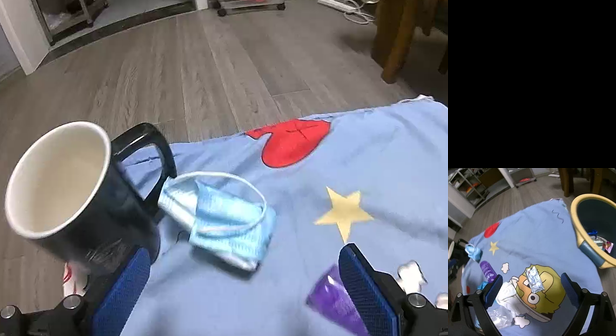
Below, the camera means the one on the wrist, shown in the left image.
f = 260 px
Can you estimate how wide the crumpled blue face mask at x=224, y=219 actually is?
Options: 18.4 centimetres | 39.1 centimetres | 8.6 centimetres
8.6 centimetres
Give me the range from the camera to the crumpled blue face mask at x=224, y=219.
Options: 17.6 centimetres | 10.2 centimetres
17.6 centimetres
